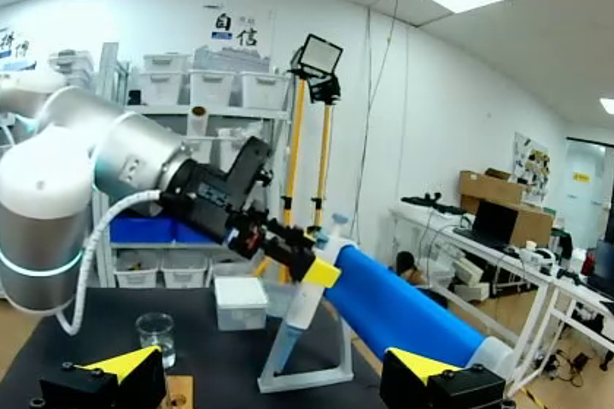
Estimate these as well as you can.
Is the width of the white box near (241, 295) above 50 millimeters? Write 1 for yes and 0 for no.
1
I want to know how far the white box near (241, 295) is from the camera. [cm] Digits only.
64.9
